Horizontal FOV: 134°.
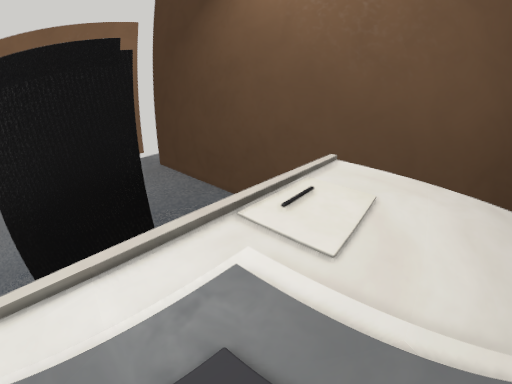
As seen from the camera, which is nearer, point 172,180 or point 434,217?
point 434,217

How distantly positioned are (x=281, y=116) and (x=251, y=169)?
0.626 metres

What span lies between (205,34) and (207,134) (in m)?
1.179

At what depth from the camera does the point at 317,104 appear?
1.455 meters

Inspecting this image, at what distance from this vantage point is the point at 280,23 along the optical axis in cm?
138.3

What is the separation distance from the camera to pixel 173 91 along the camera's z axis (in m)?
2.665

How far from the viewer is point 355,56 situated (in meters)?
1.141

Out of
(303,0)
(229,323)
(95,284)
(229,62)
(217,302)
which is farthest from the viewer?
(229,62)

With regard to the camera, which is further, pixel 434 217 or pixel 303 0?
pixel 303 0

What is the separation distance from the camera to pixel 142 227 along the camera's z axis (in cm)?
67.2

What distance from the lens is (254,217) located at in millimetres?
433

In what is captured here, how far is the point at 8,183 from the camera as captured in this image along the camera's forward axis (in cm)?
30.1

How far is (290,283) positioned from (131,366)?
0.586 ft

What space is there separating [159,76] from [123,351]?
359.3 centimetres

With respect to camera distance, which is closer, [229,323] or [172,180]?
[229,323]

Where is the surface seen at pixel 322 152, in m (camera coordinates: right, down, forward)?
(0.493, -0.293, 1.557)

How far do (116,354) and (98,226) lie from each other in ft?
1.876

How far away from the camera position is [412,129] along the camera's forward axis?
1.066m

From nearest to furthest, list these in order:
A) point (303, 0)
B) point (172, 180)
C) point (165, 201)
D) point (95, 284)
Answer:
point (95, 284) → point (303, 0) → point (165, 201) → point (172, 180)

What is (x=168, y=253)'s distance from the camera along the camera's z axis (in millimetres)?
336

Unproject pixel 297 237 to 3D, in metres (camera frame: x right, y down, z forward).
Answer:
(0.072, 0.079, 0.369)

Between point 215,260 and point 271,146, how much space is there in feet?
5.342

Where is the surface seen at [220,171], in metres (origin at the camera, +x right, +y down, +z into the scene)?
(-0.402, -0.232, 2.456)
